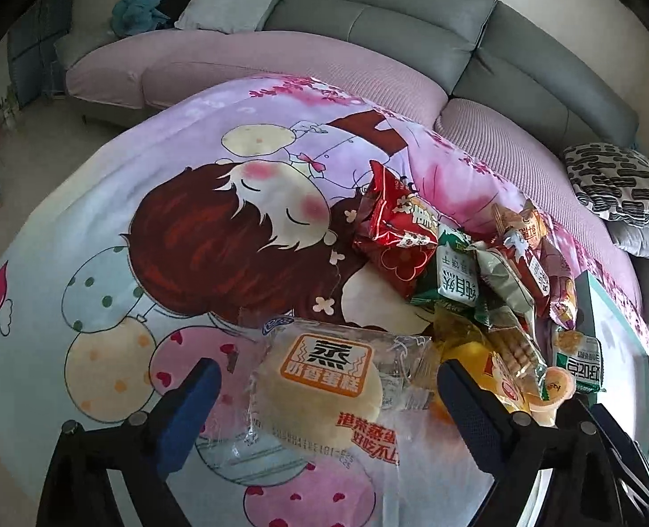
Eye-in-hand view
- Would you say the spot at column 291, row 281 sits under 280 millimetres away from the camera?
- yep
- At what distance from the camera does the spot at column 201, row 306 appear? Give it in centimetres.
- I'd say 13.8 centimetres.
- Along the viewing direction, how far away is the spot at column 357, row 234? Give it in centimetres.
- Close to 18.1 centimetres.
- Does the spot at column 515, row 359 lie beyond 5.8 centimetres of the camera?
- yep
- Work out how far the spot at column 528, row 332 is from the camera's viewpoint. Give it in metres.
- That's 0.138 metres.
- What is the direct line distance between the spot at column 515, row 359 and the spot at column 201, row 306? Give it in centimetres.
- Around 18.4 centimetres.
